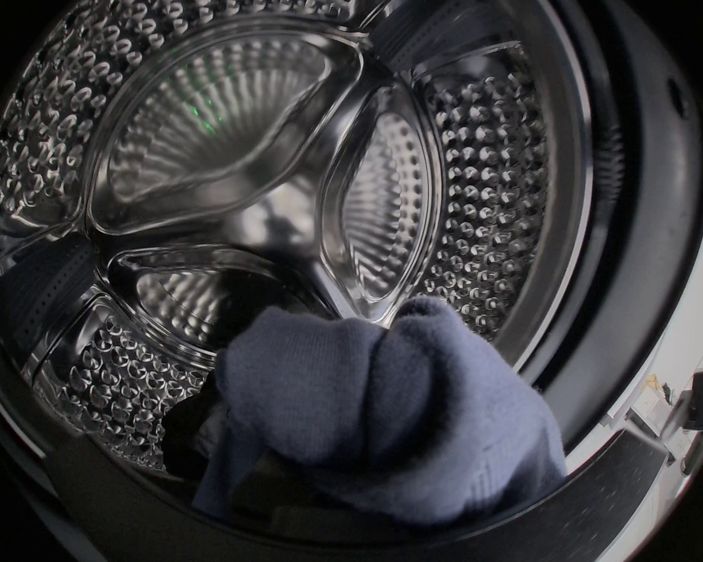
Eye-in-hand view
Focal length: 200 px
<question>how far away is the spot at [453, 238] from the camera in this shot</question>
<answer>29.1 centimeters.</answer>
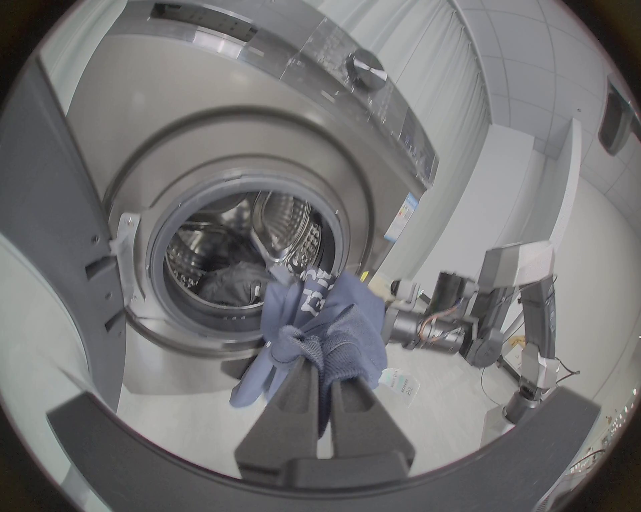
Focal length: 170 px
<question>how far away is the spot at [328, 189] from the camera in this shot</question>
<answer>23.9 centimeters.</answer>
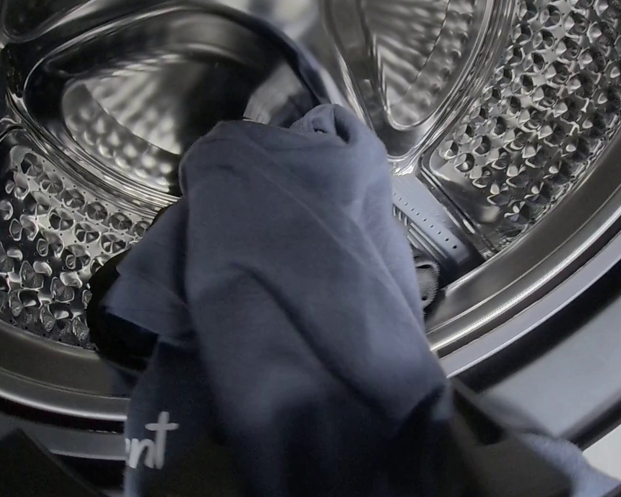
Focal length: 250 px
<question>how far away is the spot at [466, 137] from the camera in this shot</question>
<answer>23.1 centimeters.</answer>
